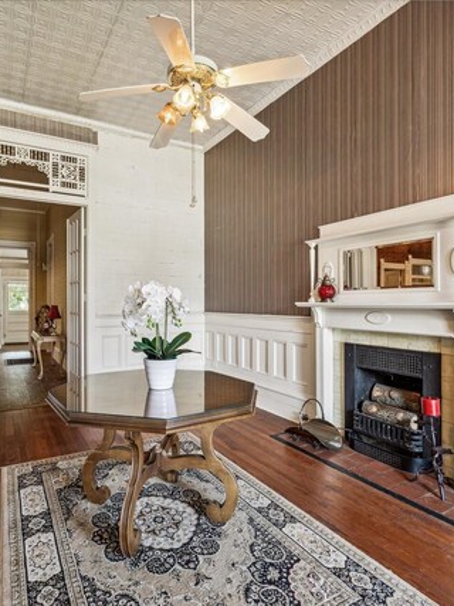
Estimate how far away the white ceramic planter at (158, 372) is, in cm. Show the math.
Edge pixels: (144, 368), (176, 368)
True size ≈ 17.2 cm
Apparent size = 176 − 144 = 32 px
Focal length ≈ 370 px
Depth = focal length × true size / apparent size = 370 × 17.2 / 32 = 198.9 cm
